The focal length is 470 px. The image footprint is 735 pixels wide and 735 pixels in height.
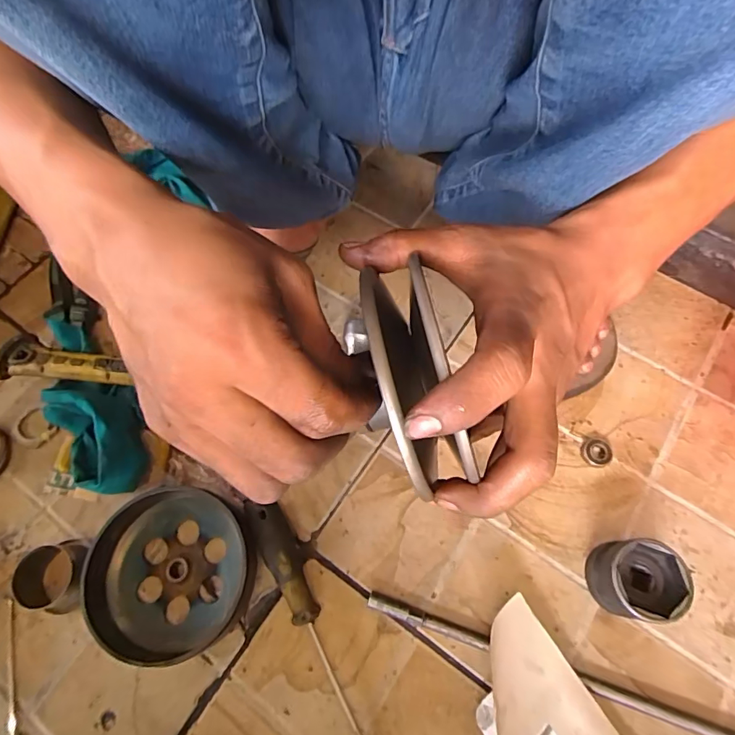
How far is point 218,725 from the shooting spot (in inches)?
13.09

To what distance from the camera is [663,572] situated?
33.4 cm

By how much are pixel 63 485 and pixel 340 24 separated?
0.40m

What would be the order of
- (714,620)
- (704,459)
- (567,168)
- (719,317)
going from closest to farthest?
(567,168)
(714,620)
(704,459)
(719,317)

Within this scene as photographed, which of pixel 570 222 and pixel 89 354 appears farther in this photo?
pixel 89 354

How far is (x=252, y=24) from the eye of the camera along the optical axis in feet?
0.69

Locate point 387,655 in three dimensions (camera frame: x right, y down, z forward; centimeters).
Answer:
(1.5, 21.0, 34.6)

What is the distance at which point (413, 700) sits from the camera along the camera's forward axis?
1.102 feet

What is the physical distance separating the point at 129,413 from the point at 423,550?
27.7cm

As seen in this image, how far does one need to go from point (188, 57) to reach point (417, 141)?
0.22 meters

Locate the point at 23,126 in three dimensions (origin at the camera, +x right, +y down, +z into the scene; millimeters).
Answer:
(-150, -105, 207)

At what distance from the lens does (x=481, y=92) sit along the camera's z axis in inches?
11.90

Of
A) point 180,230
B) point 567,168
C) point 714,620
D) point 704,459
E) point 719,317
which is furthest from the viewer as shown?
point 719,317

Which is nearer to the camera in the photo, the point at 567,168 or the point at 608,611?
the point at 567,168

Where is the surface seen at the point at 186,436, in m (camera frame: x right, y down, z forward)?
(-0.070, 0.027, 0.183)

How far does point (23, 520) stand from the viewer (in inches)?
15.35

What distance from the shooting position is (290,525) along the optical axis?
0.38 meters

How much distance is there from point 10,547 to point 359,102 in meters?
0.45

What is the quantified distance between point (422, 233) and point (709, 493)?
34.0cm

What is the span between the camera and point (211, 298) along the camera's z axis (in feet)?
0.52

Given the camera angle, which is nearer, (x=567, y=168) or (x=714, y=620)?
(x=567, y=168)

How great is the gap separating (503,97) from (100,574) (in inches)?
17.15

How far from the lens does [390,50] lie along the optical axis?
1.052 ft
